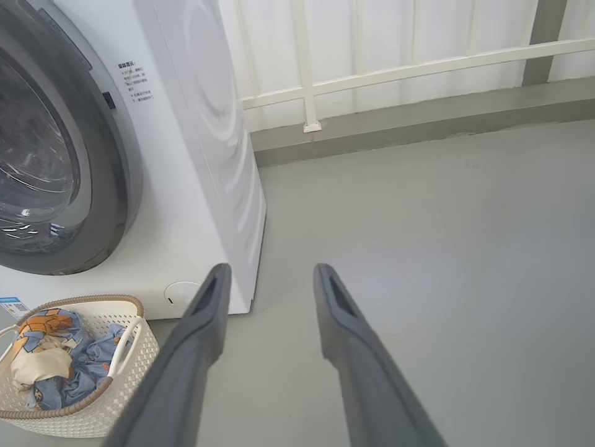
From where the picture was taken, the surface at (110,333) is about 53.5 cm away.
The range from the camera to the white railing located at (395,74) is 108.6 cm.
The surface at (310,174) is at a depth of 105.9 cm.
